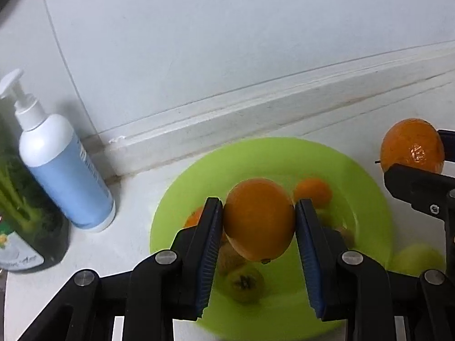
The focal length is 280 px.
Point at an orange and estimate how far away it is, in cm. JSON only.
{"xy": [257, 208], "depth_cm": 10.8}
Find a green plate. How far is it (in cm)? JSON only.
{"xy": [283, 317], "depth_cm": 17.5}
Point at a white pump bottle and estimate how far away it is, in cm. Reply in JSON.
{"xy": [51, 149], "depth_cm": 18.7}
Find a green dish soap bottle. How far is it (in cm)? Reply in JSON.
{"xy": [29, 223], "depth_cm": 18.9}
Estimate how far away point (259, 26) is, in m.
0.30
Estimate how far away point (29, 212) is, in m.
0.19
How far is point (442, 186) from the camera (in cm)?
9.8
